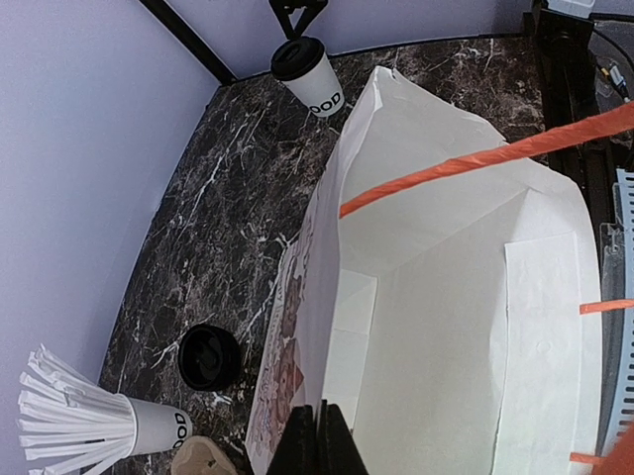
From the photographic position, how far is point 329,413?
0.270 ft

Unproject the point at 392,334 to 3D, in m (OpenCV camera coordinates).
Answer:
(0.073, 0.084, 0.283)

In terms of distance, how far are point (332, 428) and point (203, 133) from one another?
0.747 m

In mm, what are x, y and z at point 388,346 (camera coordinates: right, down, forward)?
(70, 95, 282)

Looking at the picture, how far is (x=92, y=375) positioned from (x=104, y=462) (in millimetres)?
379

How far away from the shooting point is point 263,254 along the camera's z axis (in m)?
0.483

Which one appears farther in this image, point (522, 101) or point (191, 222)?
point (191, 222)

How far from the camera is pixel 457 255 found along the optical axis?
0.736 ft

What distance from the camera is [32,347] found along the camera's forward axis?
1.571ft

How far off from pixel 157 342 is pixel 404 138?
53.4cm

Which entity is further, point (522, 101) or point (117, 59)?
point (117, 59)

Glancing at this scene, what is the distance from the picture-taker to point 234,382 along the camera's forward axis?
0.419 meters

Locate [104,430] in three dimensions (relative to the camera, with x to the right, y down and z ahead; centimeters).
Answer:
(-22.9, 21.6, 29.1)

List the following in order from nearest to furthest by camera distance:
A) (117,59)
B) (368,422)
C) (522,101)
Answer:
(368,422)
(522,101)
(117,59)

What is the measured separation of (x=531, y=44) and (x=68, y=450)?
2.798ft

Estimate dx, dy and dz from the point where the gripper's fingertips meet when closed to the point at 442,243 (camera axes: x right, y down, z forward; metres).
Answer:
(0.097, -0.050, 0.147)

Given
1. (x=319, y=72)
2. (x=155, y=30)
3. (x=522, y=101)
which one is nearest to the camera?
(x=522, y=101)

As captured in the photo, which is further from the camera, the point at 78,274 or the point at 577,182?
the point at 78,274

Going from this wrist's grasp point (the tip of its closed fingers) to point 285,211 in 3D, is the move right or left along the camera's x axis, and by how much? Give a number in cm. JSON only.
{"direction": "left", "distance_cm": 3.6}

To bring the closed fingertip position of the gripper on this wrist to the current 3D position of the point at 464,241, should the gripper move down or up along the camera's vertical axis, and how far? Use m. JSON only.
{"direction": "up", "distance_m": 0.052}

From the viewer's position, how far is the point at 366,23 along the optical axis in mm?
579

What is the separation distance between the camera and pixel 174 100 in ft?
2.377

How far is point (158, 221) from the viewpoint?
0.666m

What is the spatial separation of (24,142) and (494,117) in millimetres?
767

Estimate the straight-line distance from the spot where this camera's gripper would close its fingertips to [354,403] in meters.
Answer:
0.226

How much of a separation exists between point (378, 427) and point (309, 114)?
0.490 meters

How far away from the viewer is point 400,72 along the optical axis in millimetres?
499
